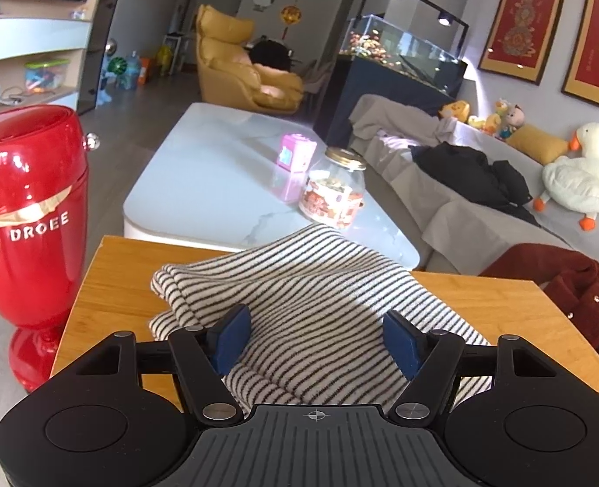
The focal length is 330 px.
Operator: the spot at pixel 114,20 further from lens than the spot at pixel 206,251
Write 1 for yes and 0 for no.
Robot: 1
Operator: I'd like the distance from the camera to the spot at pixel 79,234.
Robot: About 16.6 inches from the camera.
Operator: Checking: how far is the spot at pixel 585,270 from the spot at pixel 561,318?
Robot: About 21.9 inches.
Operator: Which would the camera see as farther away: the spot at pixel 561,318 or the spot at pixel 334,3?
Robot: The spot at pixel 334,3 is deeper.
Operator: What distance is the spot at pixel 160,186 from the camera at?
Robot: Estimated at 23.3 inches.
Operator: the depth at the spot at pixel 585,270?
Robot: 27.0 inches from the camera.
